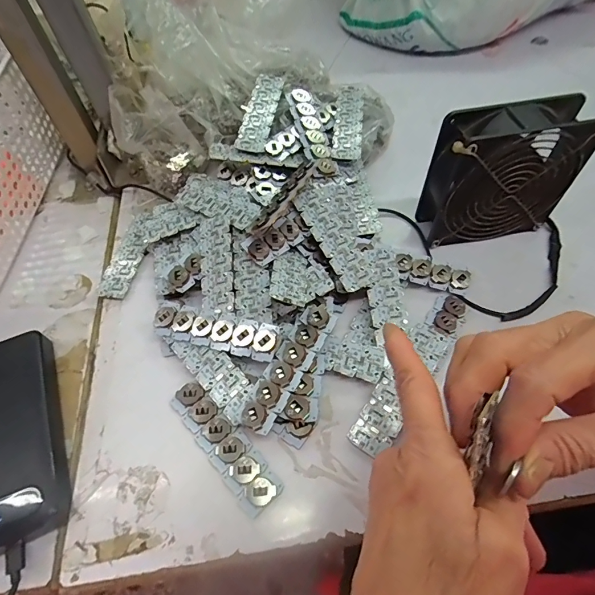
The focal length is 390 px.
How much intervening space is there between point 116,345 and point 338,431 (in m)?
0.20

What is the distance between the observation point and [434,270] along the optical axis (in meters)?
0.34

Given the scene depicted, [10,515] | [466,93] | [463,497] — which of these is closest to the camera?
[463,497]

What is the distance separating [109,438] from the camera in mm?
288

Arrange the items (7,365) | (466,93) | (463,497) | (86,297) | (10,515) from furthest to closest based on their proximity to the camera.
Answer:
(466,93) → (86,297) → (7,365) → (10,515) → (463,497)

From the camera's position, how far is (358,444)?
275 mm

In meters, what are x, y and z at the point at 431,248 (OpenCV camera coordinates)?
(0.130, -0.048, 0.375)

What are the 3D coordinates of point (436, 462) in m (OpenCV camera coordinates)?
(0.057, 0.067, 0.157)

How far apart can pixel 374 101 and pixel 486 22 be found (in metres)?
0.25

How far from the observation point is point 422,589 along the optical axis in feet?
0.46

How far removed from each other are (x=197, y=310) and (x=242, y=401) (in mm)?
86

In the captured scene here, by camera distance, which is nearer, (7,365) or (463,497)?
(463,497)

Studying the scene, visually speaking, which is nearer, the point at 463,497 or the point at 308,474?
the point at 463,497

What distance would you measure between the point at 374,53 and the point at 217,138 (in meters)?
0.37

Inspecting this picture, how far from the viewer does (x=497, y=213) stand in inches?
13.70

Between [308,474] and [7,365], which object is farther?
[7,365]

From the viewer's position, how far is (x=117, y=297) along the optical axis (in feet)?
1.17

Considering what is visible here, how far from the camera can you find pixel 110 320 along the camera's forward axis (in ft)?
1.14

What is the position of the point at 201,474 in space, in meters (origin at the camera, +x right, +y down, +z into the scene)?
(-0.068, 0.125, 0.272)

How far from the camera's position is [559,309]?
33.4 cm

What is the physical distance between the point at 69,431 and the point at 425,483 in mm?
274

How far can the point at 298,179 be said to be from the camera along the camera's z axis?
1.161 ft

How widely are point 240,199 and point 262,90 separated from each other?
0.457 ft
